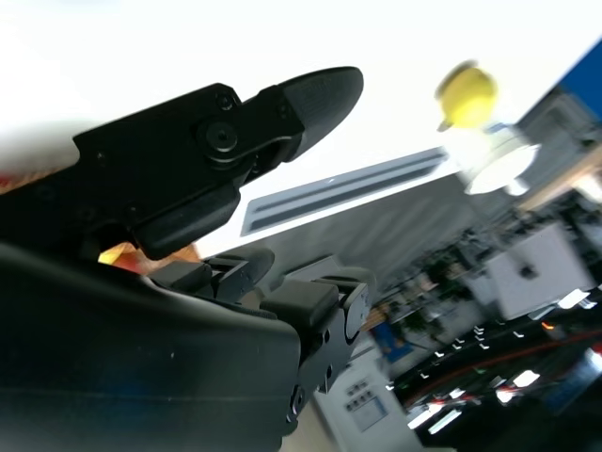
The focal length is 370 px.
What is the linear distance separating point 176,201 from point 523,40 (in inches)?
19.42

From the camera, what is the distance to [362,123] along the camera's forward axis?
15.53 inches

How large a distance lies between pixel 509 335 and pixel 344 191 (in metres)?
5.311

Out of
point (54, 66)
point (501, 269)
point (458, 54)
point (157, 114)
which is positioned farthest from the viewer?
point (501, 269)

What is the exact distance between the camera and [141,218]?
68 millimetres

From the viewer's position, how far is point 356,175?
482mm

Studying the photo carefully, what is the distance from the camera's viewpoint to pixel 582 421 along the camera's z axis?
12.152ft

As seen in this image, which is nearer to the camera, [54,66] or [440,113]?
[54,66]

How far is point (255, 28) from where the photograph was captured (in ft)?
0.771

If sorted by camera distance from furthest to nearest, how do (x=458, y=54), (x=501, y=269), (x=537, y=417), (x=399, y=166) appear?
(x=537, y=417), (x=501, y=269), (x=399, y=166), (x=458, y=54)

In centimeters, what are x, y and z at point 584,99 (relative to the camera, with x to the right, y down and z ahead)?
(84.7, -39.0, 110.5)

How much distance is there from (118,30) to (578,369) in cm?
518.7

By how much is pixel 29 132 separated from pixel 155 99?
0.074 meters

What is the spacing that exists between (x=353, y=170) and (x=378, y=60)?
6.43 inches

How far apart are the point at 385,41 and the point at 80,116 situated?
0.779 feet

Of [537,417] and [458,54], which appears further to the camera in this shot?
[537,417]

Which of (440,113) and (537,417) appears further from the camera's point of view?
(537,417)

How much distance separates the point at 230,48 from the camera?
238mm

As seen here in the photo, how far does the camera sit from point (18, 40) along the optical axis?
0.175m

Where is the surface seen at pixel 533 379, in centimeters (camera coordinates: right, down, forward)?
(269.0, 176.7, 428.5)

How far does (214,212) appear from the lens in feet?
0.251

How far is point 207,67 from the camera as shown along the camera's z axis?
241 millimetres

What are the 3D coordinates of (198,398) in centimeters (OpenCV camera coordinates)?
(-1.9, 3.0, 6.5)
